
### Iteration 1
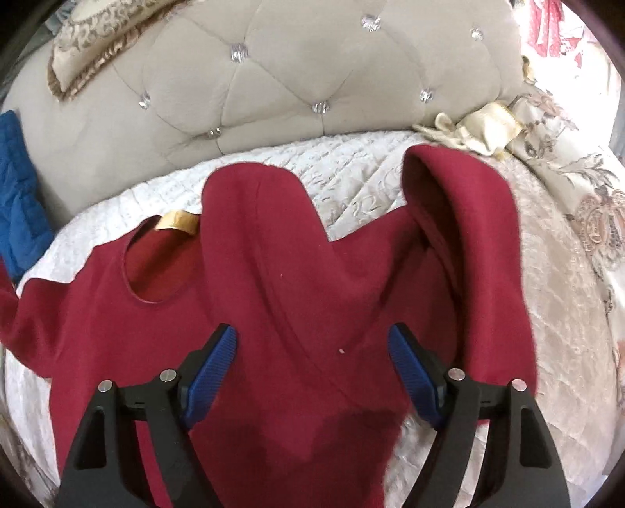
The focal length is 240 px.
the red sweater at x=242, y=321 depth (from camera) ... 12.8 cm
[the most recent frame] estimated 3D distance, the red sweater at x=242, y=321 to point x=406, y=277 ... 10.3 cm
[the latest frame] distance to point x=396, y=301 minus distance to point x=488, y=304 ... 4.2 cm

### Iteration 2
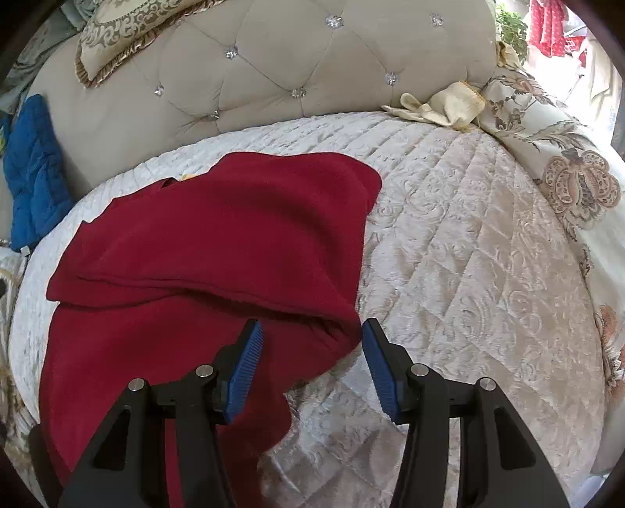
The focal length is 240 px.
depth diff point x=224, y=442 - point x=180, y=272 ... -5.2 cm
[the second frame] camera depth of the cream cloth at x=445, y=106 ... 26.8 cm
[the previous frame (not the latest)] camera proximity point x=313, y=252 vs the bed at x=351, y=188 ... point x=313, y=252

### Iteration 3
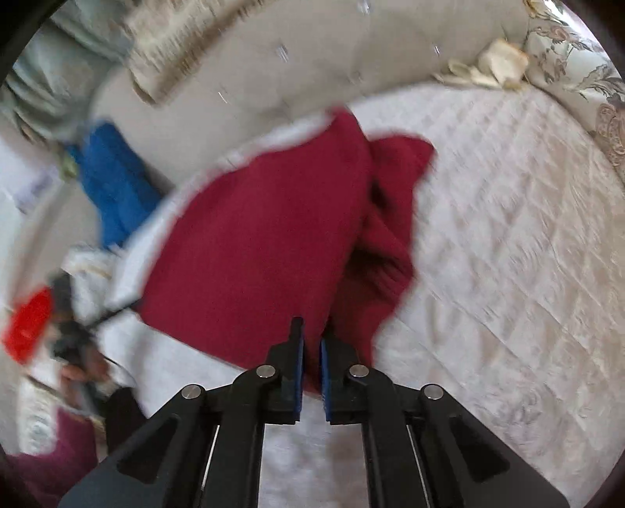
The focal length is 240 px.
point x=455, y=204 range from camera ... 15.4 cm
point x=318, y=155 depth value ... 22.0 cm
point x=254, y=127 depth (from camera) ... 43.1 cm
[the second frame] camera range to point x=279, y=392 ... 11.4 cm

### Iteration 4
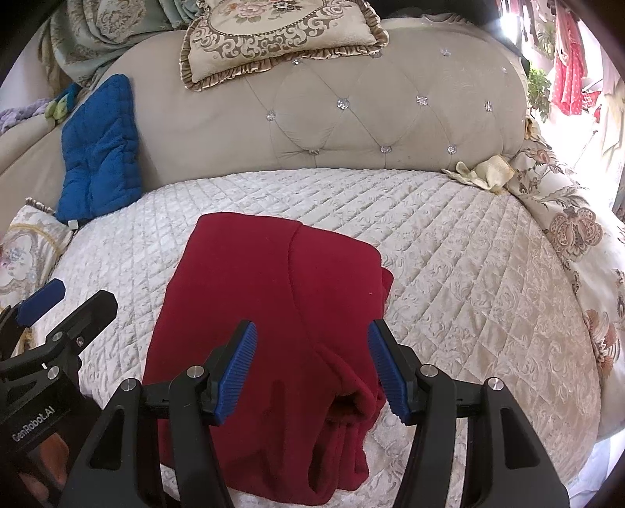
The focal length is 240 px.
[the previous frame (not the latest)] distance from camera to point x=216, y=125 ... 44.4 cm
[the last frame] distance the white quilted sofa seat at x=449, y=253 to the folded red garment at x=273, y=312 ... 23.3 cm
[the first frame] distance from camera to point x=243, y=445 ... 10.0 cm
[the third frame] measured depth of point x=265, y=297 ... 17.6 cm
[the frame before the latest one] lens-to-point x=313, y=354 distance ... 10.6 cm
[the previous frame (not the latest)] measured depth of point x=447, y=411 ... 5.3 cm
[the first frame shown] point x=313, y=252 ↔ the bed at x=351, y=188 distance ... 11.4 cm
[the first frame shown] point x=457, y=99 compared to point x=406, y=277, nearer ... point x=406, y=277
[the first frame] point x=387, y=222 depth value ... 15.2 cm
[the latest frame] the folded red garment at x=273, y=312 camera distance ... 17.3 cm
